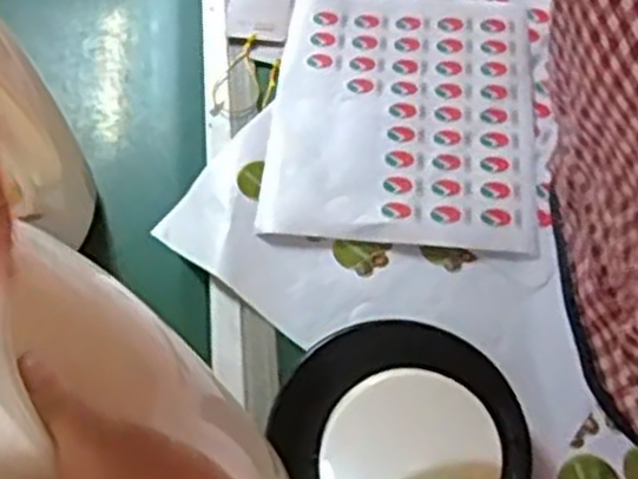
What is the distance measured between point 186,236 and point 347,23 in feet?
0.73

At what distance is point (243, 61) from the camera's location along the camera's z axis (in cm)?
68.8

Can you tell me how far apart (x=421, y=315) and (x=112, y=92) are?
1.004 ft

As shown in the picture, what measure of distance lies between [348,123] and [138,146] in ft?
0.52

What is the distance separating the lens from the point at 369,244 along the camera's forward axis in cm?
59.6

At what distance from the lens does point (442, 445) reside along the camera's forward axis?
0.46 meters

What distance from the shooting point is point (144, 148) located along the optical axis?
0.67 m

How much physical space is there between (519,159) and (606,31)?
312 mm

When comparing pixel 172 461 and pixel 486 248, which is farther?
pixel 486 248

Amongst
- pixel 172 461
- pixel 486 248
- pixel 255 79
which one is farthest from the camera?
pixel 255 79

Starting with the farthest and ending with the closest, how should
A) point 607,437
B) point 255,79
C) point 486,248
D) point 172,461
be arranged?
point 255,79 > point 486,248 > point 607,437 > point 172,461

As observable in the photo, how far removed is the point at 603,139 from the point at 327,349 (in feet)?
0.76

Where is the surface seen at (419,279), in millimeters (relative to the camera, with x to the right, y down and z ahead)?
(64, 24, 582)

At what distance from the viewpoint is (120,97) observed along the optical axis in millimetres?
691

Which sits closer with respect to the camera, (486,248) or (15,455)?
(15,455)

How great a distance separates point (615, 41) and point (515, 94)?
0.35 meters

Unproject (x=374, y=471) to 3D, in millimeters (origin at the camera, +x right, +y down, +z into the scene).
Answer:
(27, 111, 450)

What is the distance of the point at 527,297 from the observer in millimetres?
573

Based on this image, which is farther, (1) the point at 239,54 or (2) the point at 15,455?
(1) the point at 239,54

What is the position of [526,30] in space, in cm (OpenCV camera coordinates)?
(16.3, -16.5, 68.8)

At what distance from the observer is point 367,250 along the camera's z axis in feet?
1.95

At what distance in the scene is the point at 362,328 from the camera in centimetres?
54.1

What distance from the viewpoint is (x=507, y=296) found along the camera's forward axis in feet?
1.89
